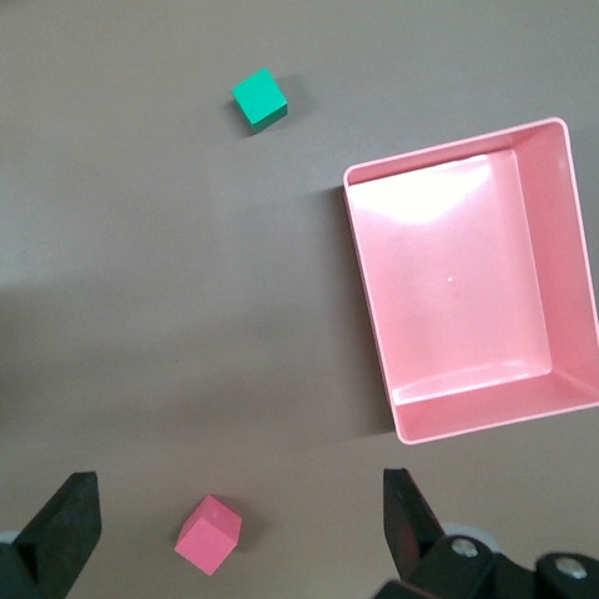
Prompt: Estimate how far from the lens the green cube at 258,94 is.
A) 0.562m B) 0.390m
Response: A

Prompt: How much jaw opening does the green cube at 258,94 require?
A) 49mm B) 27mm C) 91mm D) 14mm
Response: A

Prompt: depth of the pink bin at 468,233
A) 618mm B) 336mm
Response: A

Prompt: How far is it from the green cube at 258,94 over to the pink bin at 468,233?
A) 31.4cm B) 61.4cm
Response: A

